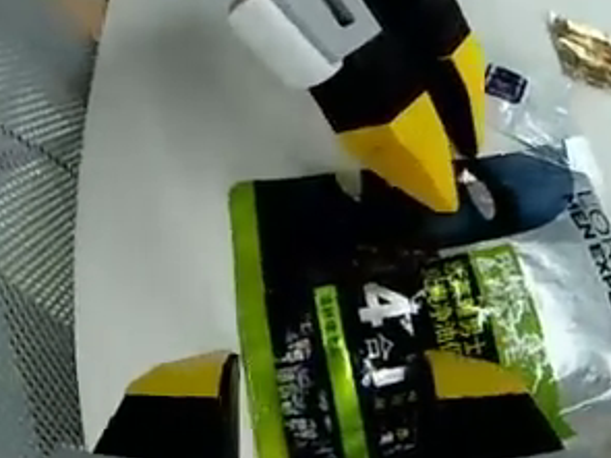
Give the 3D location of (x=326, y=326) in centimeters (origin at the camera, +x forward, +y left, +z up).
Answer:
(13.4, -0.6, -3.0)

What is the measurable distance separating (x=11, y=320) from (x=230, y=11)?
13.3cm

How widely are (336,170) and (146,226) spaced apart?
75 millimetres

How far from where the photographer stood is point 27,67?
16.6 centimetres

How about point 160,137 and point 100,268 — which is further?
point 160,137

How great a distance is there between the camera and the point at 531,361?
12.7 cm

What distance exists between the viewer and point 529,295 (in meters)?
0.136

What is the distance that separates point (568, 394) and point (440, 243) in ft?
0.235

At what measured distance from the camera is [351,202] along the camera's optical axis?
15.7 centimetres

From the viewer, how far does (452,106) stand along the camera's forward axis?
15.1cm

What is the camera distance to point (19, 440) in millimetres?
117

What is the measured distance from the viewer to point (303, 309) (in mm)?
137

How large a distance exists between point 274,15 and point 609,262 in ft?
0.489

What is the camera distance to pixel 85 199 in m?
0.159

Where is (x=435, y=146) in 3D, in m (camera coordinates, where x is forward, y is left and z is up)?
(0.131, -0.041, 0.025)

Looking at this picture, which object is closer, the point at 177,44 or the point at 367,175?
the point at 367,175

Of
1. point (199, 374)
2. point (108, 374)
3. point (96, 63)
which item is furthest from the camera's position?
point (96, 63)

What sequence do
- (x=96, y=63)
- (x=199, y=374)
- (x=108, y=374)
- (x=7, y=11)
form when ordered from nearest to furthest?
(x=199, y=374) → (x=108, y=374) → (x=7, y=11) → (x=96, y=63)

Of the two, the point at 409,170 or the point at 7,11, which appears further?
the point at 7,11

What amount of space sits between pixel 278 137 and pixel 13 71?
127mm

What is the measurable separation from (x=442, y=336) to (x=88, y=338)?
116 mm

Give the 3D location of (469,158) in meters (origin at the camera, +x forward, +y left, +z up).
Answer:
(0.164, -0.065, 0.027)

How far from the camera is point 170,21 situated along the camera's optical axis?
214mm
